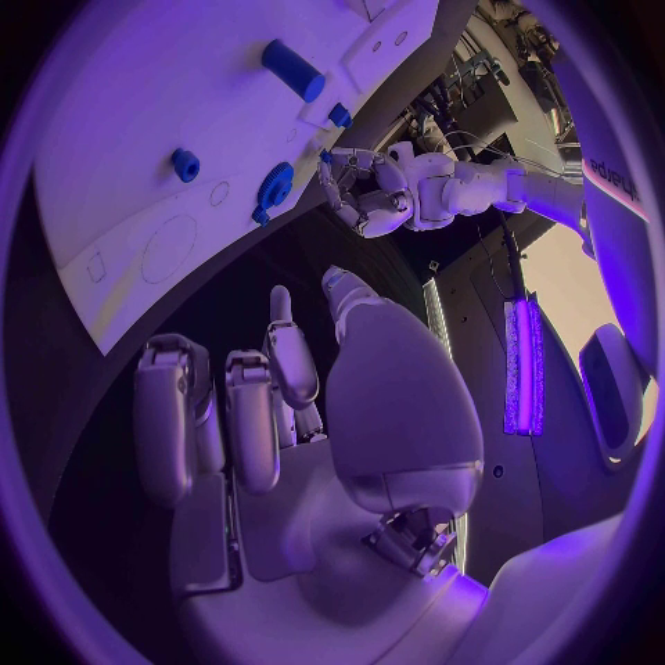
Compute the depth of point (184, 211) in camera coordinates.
In this image, the depth of point (184, 211) is roughly 0.11 m.
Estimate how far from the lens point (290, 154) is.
The distance from the camera to point (290, 154) is 0.20 m.
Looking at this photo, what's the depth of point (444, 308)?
Along the camera's viewing axis, point (444, 308) is 2.40 m out.
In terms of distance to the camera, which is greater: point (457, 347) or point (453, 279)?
For point (457, 347) versus point (453, 279), the deeper object is point (453, 279).
